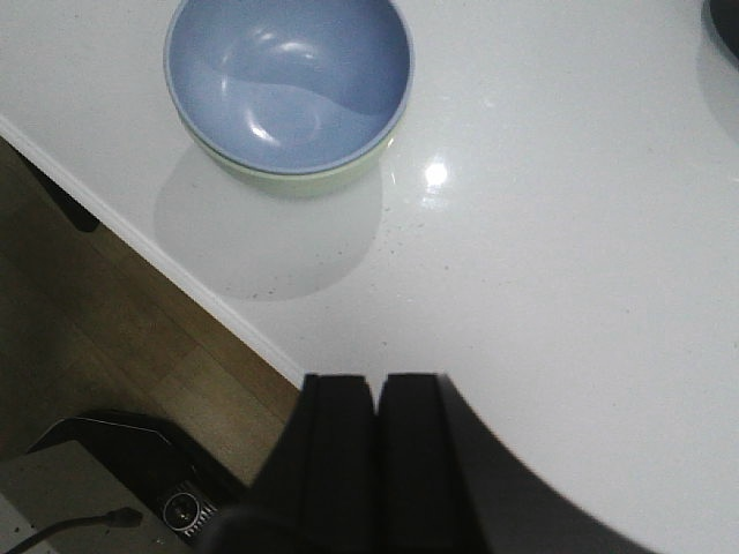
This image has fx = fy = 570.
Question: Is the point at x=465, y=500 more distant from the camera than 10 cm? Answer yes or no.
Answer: No.

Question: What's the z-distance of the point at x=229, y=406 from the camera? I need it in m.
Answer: 1.152 m.

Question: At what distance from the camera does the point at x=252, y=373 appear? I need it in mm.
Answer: 1173 mm.

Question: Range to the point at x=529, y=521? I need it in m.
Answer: 0.071 m.

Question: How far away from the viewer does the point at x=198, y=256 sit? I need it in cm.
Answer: 34.3 cm.

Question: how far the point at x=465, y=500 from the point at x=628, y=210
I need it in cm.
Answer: 33.9 cm.

